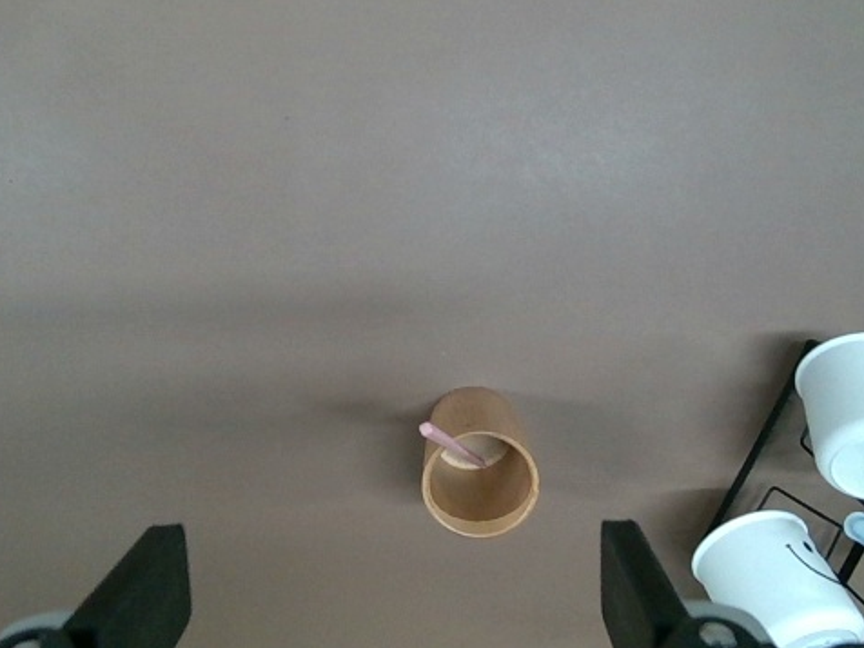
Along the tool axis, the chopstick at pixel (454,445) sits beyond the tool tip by 30.6 centimeters.
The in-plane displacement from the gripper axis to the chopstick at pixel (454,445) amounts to 2.1 centimeters right and 9.2 centimeters down.
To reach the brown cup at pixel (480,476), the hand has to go right.
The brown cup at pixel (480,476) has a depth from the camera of 59.0 centimeters.
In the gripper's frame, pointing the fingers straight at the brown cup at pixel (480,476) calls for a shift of 4.5 centimeters right and 15.8 centimeters down.
